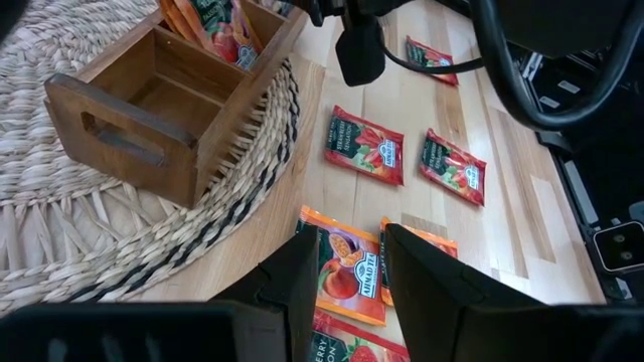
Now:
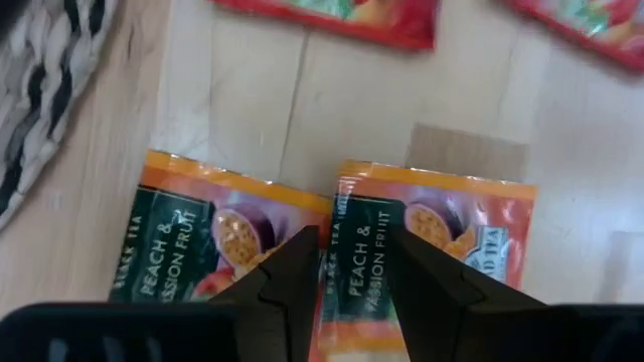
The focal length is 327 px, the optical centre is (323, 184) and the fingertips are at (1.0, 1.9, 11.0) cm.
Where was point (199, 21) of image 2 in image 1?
[319, 165]
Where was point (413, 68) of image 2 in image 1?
[397, 193]
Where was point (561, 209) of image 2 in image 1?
[467, 256]
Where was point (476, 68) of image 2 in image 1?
[419, 196]
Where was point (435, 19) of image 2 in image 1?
[402, 177]
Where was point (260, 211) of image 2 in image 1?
[347, 236]
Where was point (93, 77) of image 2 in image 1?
[280, 177]
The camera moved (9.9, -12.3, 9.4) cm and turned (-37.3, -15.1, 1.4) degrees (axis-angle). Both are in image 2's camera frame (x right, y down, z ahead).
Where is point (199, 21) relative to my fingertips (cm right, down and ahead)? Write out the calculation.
Match in image 1: (319, 165)
Lens distortion: small
With the camera's turn undone = (319, 165) rotated by (37.3, 15.1, -1.4) degrees = (420, -106)
Shift in x = 420 − 199 = 221 px
Pixels from centre = 420 − 323 = 97 px
Depth = (focal length × move right − pixels from centre × move ahead) ÷ shift = (327 × 9.9 − 97 × 9.4) ÷ 221 = (3237.3 − 911.8) ÷ 221 = 2325.5 ÷ 221 = 10.5 cm
Right of the camera = (x − centre x) × depth ÷ focal length = (199 − 323) × 10.5 ÷ 327 = -4.0 cm
Down from the camera = (y − centre y) × depth ÷ focal length = (21 − 184) × 10.5 ÷ 327 = -5.2 cm
Offset = (right, down, depth) − fingertips = (-4.0, -5.2, 10.5) − (1.0, 1.9, 11.0) = (-5.0, -7.1, -0.5) cm
If I closed now, would that point be between the fingertips? no
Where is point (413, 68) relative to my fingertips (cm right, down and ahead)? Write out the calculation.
Match in image 1: (397, 193)
Lens distortion: small
With the camera's turn undone = (397, 193) rotated by (37.3, 15.1, -1.4) degrees = (529, -72)
Shift in y = -72 − 68 = -140 px
Pixels from centre = -72 − 184 = -256 px
Depth = (focal length × move down − pixels from centre × move ahead) ÷ shift = (327 × (-12.3) − (-256) × 9.4) ÷ (-140) = (-4022.1 − (-2406.4)) ÷ (-140) = -1615.7 ÷ (-140) = 11.5 cm
Right of the camera = (x − centre x) × depth ÷ focal length = (413 − 323) × 11.5 ÷ 327 = 3.2 cm
Down from the camera = (y − centre y) × depth ÷ focal length = (68 − 184) × 11.5 ÷ 327 = -4.1 cm
Offset = (right, down, depth) − fingertips = (3.2, -4.1, 11.5) − (1.0, 1.9, 11.0) = (2.2, -6.0, 0.5) cm
If I closed now, would that point be between the fingertips? no
